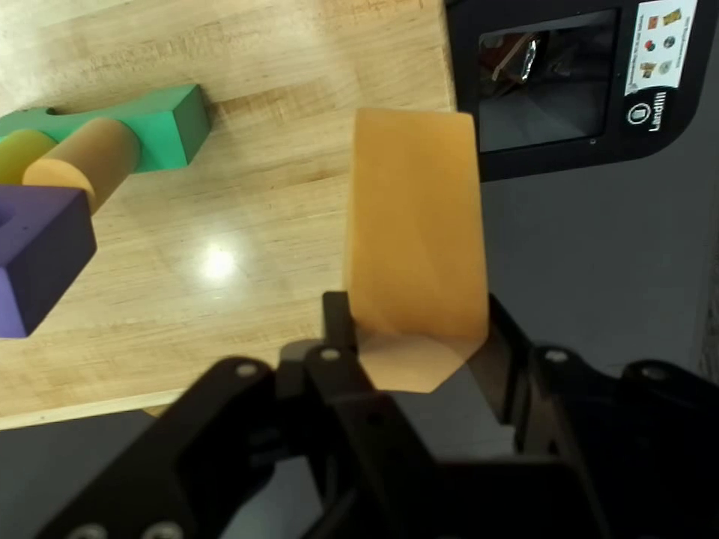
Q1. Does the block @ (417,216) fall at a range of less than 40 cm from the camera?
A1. Yes.

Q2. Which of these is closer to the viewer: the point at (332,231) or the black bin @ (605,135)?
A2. The point at (332,231).

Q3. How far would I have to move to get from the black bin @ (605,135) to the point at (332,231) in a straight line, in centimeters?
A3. Around 65.8 cm.

